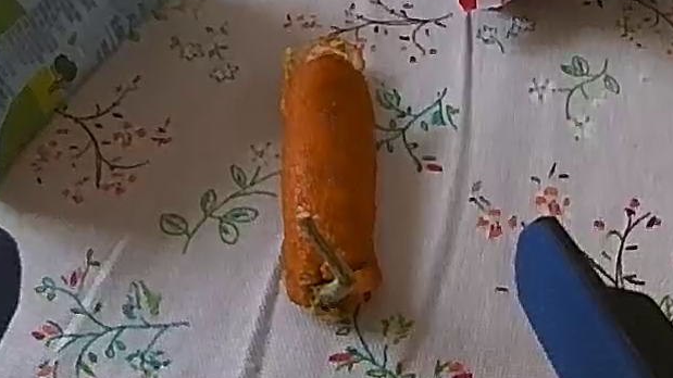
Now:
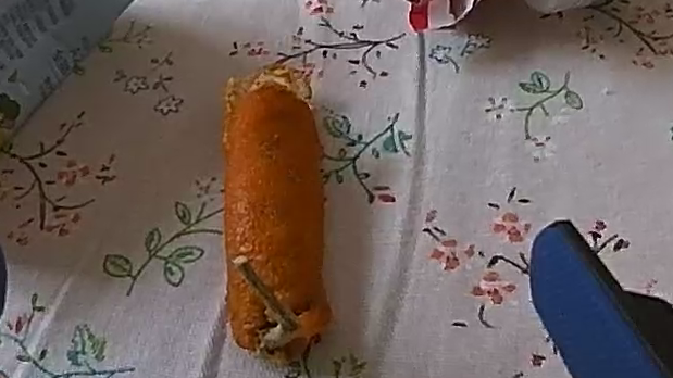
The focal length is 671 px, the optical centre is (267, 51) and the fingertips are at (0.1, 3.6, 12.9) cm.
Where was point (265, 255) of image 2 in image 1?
[323, 215]
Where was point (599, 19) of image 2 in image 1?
[637, 9]
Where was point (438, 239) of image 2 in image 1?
[483, 208]
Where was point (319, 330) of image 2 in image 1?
[370, 289]
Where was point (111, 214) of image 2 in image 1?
[166, 175]
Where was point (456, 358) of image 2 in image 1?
[499, 323]
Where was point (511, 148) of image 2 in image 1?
[553, 126]
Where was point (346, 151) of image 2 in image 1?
[396, 122]
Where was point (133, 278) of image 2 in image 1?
[188, 236]
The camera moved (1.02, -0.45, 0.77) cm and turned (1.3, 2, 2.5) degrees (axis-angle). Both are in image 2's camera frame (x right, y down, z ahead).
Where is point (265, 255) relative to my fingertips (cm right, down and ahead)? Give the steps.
In image 1: (323, 215)
Lens distortion: small
Without the rotation = (323, 215) rotated by (-1.3, -2, -2.5) degrees = (307, 229)
Shift in x = 307 - 265 = 42 px
Pixels from centre = 307 - 267 = 40 px
Depth = (focal length * move right - pixels from centre * move ahead) / shift = (671 * 1.02 - 40 * 0.77) / 42 = (684.42 - 30.8) / 42 = 653.62 / 42 = 15.6 cm
Right of the camera: about 0.0 cm
Down from the camera: about 4.9 cm
From the fingertips = (right, down, depth) - fingertips = (0.0, 4.9, 15.6) - (0.1, 3.6, 12.9) = (-0.1, 1.3, 2.7) cm
Would the fingertips close on that exact spot? no
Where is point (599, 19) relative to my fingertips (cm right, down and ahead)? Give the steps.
In image 1: (637, 9)
Lens distortion: too large to triangulate
Estimated depth: about 22.0 cm
Right of the camera: about 11.9 cm
Down from the camera: about -1.2 cm
From the fingertips = (right, down, depth) - fingertips = (11.9, -1.2, 22.0) - (0.1, 3.6, 12.9) = (11.8, -4.8, 9.1) cm
Would the fingertips close on that exact spot? no
